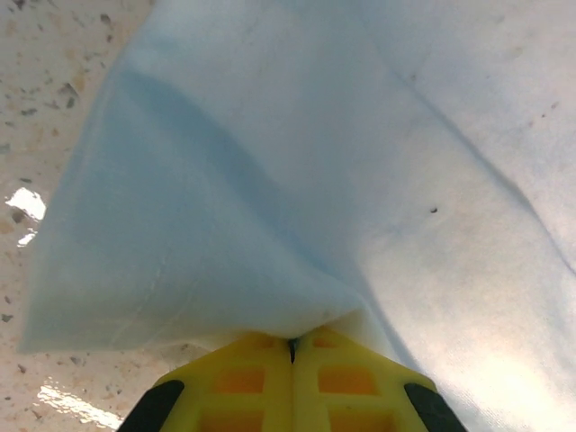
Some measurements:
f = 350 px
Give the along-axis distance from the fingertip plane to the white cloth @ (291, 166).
around 0.4 inches
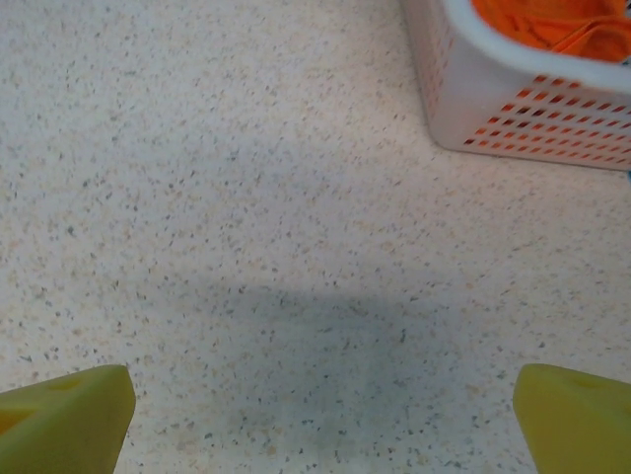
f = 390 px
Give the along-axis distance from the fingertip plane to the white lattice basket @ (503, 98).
around 6.3 inches
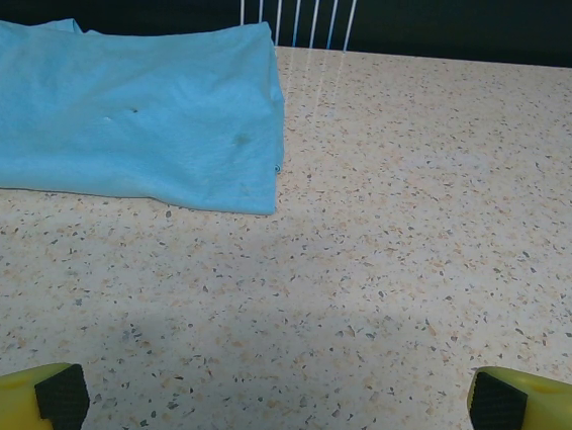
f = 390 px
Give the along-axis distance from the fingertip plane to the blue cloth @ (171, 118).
around 7.7 inches
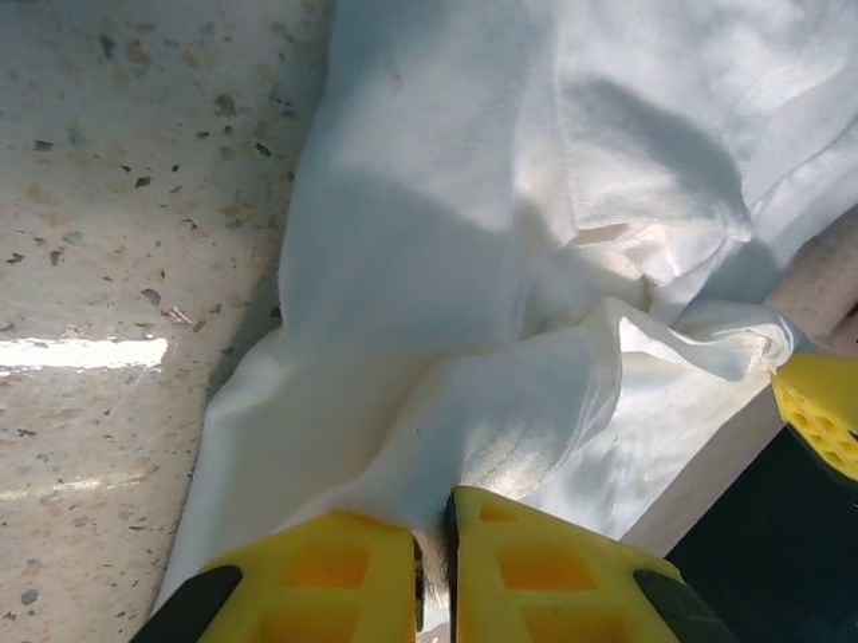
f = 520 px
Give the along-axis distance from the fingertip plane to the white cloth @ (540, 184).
around 2.3 inches
